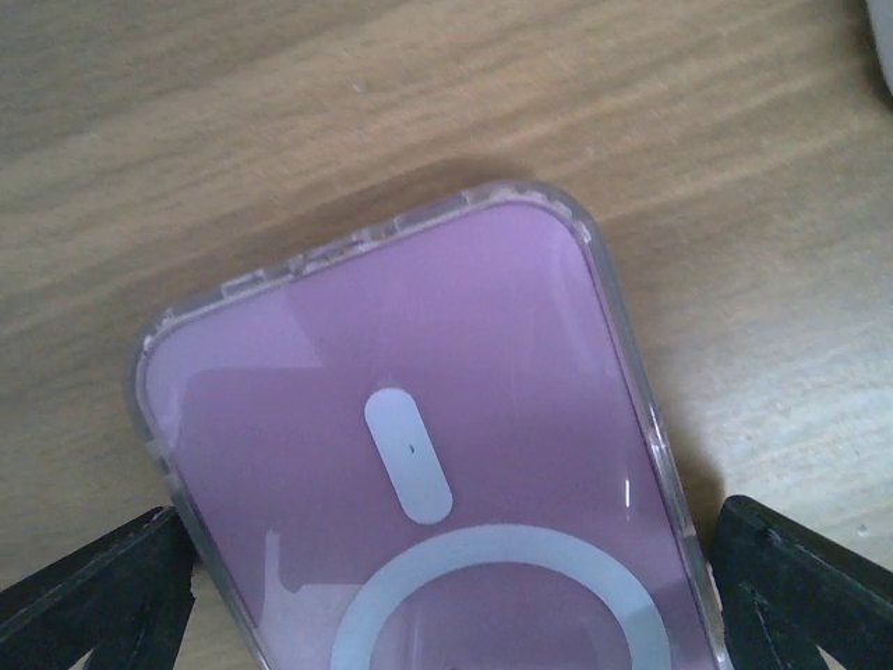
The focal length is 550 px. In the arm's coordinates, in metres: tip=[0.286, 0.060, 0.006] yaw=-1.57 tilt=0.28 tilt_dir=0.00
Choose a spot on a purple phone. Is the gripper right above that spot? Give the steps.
Purple phone: pixel (408, 443)
Where the gripper would land: (448, 537)
Gap right in the picture ≈ -0.006 m
Gap up in the picture ≈ 0.023 m
Picture right, in the arm's axes = (cos(yaw), sin(yaw)) = (cos(-1.57), sin(-1.57)) = (0.001, -1.000)
Picture up, in the arm's axes = (-sin(yaw), cos(yaw)) = (1.000, 0.001)
Move = gap right · picture right + gap up · picture up = -0.006 · (0.001, -1.000) + 0.023 · (1.000, 0.001) = (0.023, 0.006) m
Target = tip + move = (0.286, 0.060) + (0.023, 0.006) = (0.309, 0.066) m
Distance to move = √(0.023² + 0.006²) = 0.024 m
Lined up (within 0.02 m)? 0.024 ≥ 0.02, so no
